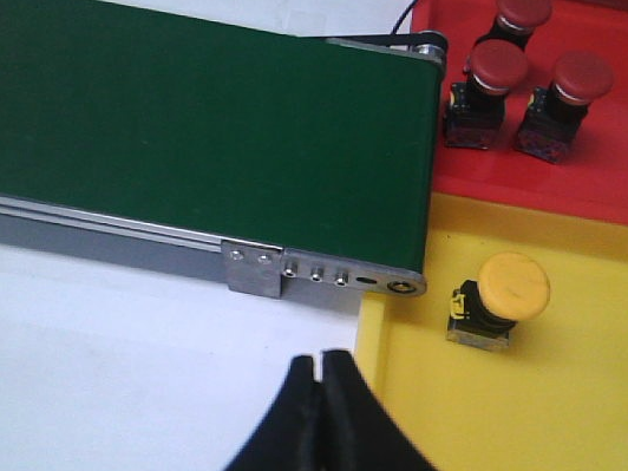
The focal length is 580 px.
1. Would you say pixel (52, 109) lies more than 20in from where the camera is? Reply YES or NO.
NO.
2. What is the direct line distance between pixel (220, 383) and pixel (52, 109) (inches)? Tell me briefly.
Estimated: 7.3in.
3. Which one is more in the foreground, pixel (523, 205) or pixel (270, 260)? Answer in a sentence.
Pretty sure it's pixel (270, 260).
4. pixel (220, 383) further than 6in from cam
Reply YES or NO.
YES.
